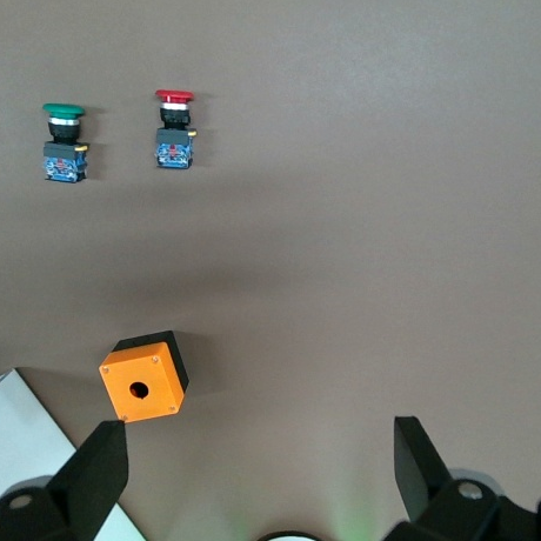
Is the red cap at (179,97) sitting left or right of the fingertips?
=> Left for the red cap at (179,97).
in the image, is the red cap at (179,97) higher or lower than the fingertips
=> The red cap at (179,97) is higher in the image.
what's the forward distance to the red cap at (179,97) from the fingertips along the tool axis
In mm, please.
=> Around 315 millimetres to go.
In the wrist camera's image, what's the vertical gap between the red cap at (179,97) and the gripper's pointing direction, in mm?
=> The red cap at (179,97) is 188 millimetres up.
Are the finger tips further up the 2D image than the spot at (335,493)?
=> Yes.
